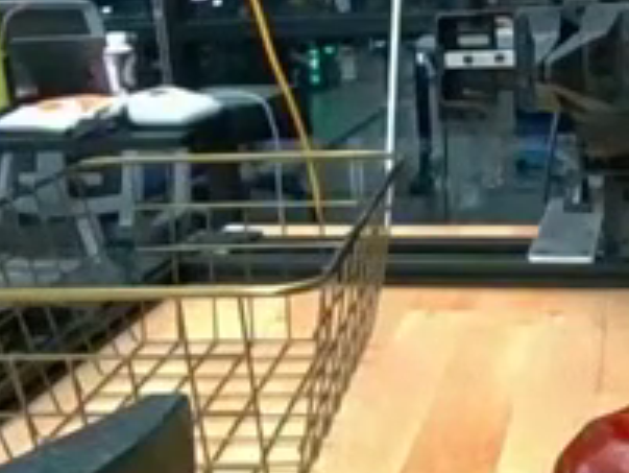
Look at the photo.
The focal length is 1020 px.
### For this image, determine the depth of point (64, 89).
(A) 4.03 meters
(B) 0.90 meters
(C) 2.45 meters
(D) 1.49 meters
C

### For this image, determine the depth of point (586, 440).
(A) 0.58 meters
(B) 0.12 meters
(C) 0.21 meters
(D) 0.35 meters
D

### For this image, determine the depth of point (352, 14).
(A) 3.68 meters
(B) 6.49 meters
A

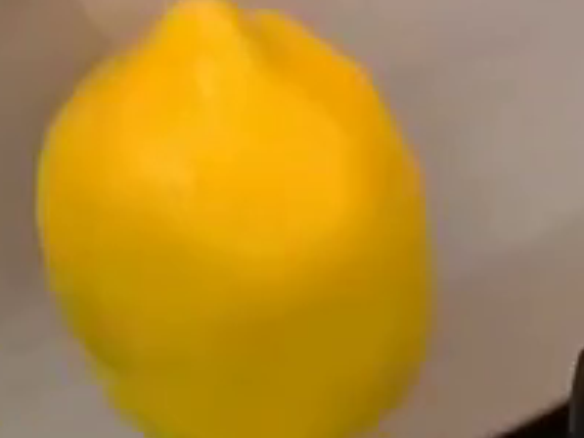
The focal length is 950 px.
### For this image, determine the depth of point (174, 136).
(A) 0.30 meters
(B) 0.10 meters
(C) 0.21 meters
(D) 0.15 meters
B

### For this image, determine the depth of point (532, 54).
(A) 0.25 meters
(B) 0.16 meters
B

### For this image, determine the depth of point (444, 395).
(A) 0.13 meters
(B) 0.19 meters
B

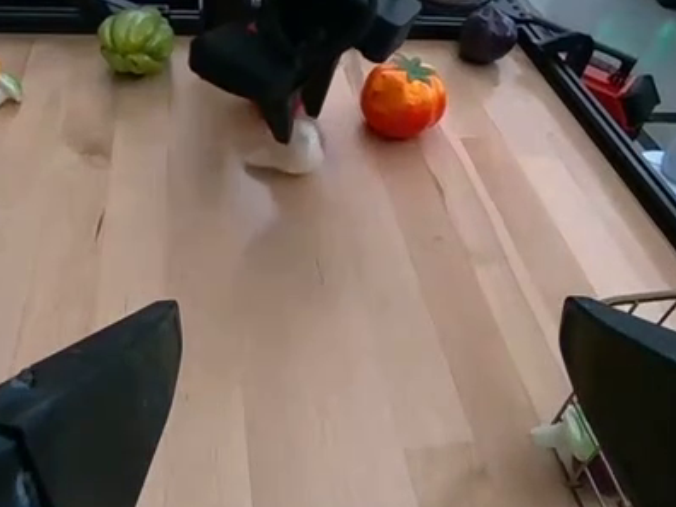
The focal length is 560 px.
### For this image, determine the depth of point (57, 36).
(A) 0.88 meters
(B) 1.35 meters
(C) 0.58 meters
C

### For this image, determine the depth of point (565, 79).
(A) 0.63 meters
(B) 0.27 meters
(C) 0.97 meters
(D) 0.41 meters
A

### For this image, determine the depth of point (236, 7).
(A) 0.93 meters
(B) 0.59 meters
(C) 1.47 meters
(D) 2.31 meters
B

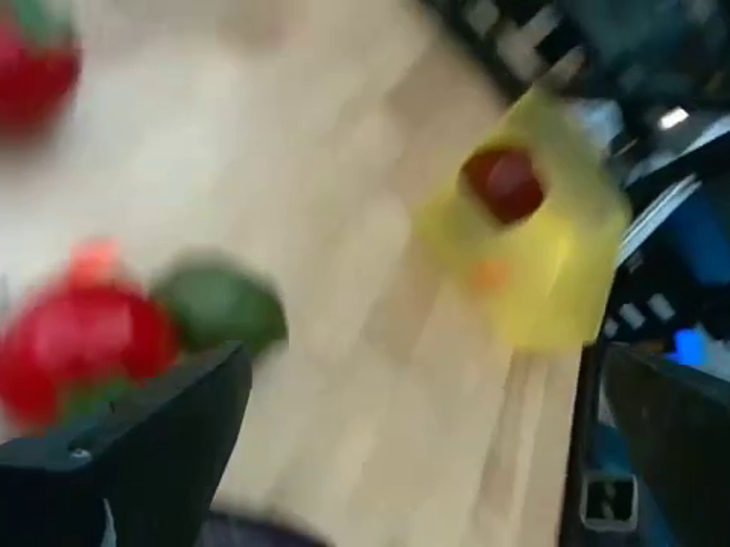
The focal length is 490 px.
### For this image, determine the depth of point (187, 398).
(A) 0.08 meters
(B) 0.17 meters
A

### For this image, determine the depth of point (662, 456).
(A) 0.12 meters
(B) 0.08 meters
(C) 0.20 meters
B

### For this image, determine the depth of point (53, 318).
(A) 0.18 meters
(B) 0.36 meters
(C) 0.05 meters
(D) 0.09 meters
A

